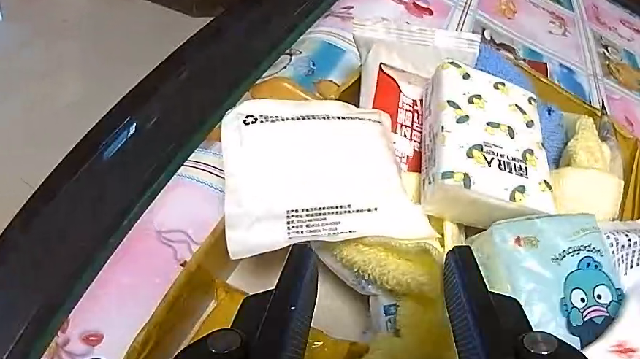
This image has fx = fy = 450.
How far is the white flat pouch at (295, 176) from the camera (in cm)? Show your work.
Real size ≈ 6.5 cm
Endpoints: (224, 181), (399, 170)
Apparent size = √((399 − 224)² + (181 − 170)²) = 175 px
Distance from the camera = focal length × real size ÷ apparent size = 450 × 6.5 ÷ 175 = 16.7 cm
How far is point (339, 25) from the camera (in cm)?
32.2
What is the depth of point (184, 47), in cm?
28.0
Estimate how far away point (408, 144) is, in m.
0.19
